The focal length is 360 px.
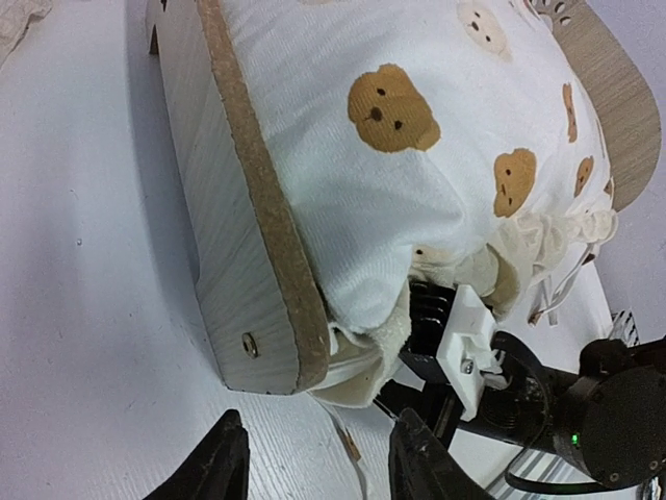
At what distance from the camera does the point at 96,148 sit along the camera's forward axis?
0.237 meters

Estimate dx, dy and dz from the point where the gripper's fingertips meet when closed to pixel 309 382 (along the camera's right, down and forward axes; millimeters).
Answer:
(-4, -3, 27)

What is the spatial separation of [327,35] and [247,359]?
0.153 metres

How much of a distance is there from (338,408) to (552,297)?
14.32 inches

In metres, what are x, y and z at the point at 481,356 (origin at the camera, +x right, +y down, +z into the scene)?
(0.075, 0.054, 0.154)

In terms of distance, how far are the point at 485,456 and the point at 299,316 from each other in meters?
0.318

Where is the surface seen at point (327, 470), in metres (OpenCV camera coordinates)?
(0.002, 0.170, 0.232)

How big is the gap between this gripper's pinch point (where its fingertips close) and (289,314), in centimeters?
3.7

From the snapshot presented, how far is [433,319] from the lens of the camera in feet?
0.482

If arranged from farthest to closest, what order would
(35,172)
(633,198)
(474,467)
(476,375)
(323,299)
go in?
(633,198) > (474,467) > (35,172) > (476,375) > (323,299)

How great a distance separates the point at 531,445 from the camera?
173 mm

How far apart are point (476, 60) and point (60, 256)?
277mm

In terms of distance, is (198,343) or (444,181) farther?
(198,343)

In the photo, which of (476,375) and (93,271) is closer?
(476,375)

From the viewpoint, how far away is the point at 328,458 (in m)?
0.235

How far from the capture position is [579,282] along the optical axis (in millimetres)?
499

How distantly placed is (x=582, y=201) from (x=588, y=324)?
35.1 cm

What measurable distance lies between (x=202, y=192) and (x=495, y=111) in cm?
14.7

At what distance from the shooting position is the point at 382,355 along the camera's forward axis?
0.126 meters

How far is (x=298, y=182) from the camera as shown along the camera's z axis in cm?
12.9

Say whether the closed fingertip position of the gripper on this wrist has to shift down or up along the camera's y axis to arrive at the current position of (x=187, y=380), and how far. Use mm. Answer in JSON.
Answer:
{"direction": "down", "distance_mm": 39}

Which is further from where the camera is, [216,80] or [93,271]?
[93,271]

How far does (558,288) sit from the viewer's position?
0.427 m

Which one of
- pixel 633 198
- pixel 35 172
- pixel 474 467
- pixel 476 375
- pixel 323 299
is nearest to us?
pixel 323 299

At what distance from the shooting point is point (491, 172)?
0.149 m

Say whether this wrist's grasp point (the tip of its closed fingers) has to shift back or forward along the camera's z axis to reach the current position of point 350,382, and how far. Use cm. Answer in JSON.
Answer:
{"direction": "forward", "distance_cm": 4.7}

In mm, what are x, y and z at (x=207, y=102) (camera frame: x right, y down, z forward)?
(-52, -63, 144)
